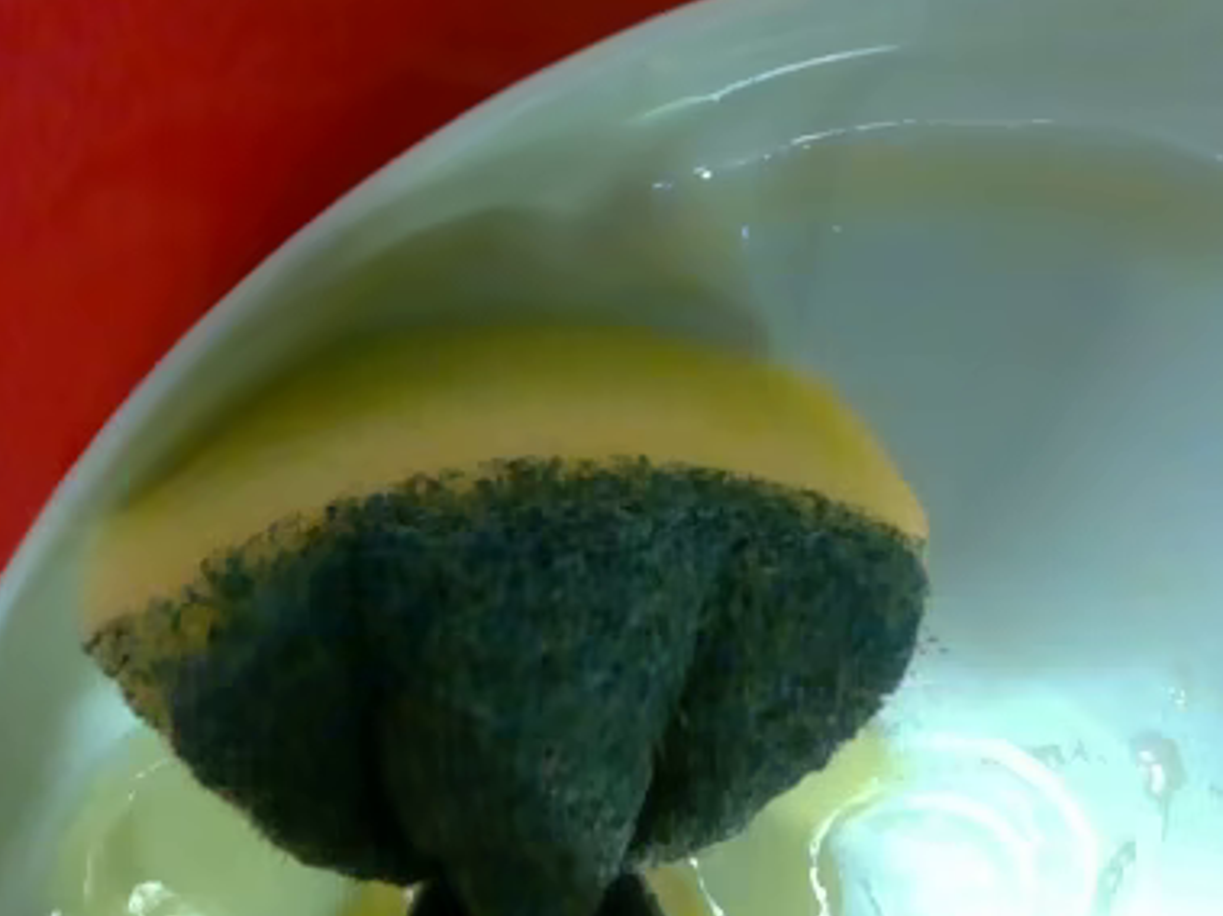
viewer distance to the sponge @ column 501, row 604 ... 7.1 cm
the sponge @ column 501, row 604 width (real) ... 5.4 cm
